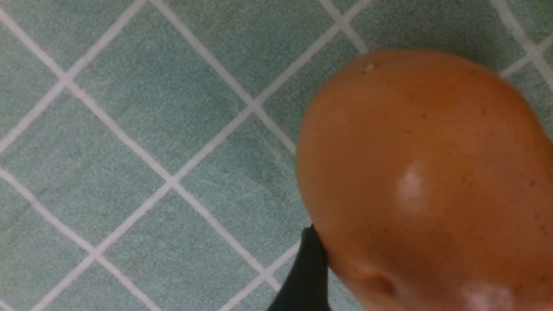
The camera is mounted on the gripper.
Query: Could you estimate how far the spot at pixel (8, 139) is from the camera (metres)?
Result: 0.133
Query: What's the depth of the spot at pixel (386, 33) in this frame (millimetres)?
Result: 130
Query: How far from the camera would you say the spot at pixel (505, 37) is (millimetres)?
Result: 132
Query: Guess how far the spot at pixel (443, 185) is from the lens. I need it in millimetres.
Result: 85
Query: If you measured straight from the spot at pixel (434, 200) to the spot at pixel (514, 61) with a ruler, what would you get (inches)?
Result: 3.1
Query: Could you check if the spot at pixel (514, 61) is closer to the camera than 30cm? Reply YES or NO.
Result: YES.
